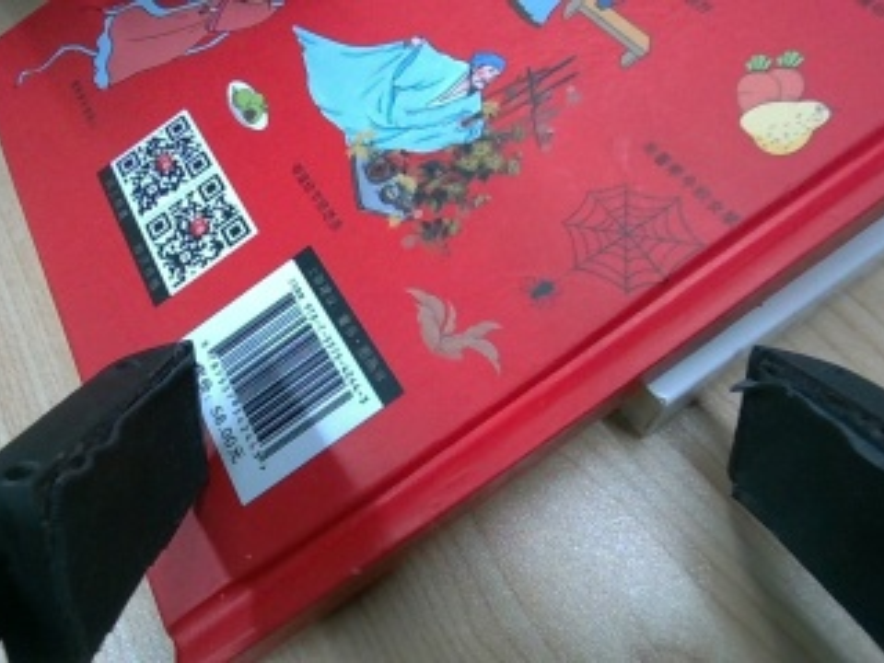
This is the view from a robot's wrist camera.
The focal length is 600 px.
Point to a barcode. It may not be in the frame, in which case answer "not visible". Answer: (294,371)
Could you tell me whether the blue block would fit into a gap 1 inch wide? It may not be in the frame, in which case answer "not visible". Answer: not visible
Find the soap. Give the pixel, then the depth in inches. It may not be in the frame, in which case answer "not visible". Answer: not visible
